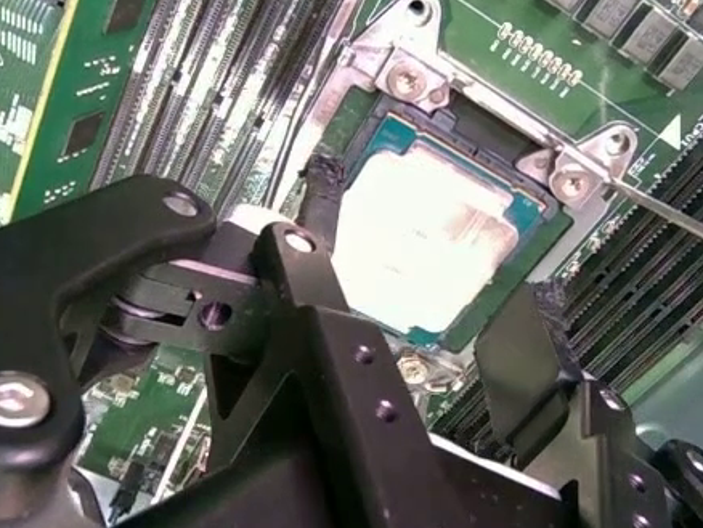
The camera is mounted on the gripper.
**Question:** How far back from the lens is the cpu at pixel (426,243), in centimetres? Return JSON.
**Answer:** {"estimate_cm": 15.9}

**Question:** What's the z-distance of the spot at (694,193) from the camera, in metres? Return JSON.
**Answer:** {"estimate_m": 0.154}

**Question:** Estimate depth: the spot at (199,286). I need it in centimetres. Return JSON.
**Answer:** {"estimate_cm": 10.2}

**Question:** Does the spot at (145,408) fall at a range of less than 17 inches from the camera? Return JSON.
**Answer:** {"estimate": true}

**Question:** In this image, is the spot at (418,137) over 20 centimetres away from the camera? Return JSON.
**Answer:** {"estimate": false}

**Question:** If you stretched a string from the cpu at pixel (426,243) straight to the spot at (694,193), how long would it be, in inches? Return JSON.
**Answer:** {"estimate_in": 2.6}

